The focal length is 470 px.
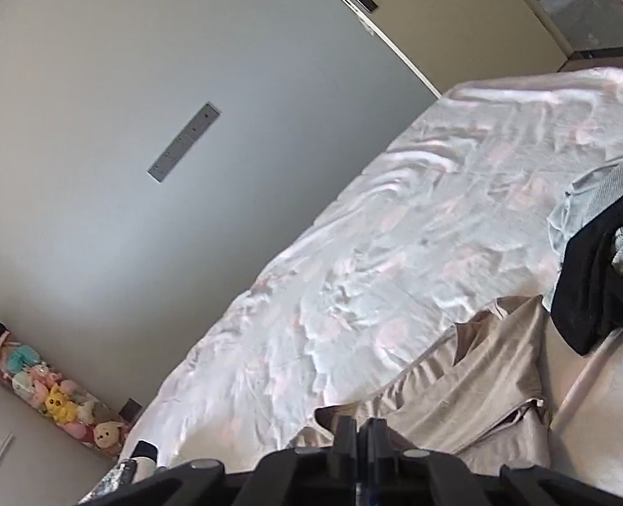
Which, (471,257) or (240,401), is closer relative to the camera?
(471,257)

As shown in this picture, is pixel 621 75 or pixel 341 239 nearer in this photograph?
pixel 621 75

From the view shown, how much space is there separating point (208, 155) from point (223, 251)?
0.47 meters

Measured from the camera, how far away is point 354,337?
2.540 feet

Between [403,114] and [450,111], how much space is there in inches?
37.55

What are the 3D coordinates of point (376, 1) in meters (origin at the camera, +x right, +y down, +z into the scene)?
(0.251, -1.113, 1.868)

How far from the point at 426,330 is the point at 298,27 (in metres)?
1.83

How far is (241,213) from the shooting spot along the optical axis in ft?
7.36

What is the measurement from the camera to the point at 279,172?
2210mm

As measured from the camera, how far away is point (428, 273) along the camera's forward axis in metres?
0.73

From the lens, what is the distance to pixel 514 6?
1.98 m

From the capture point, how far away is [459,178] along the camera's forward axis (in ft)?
2.87

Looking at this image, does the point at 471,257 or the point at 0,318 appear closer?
the point at 471,257

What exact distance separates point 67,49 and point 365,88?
1.47m

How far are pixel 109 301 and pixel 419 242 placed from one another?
1917 millimetres

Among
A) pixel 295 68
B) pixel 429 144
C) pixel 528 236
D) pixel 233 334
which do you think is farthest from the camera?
pixel 295 68

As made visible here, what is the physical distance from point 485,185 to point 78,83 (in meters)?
2.02

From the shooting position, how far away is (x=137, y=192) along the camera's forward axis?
2176 mm

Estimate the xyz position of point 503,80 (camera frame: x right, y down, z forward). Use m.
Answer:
(0.488, -0.472, 1.128)

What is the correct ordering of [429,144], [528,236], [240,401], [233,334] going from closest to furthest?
[528,236]
[240,401]
[429,144]
[233,334]

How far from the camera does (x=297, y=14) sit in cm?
201.1

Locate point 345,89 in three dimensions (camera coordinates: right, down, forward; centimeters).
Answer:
(14.0, -76.3, 212.3)

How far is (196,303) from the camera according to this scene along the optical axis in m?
2.32
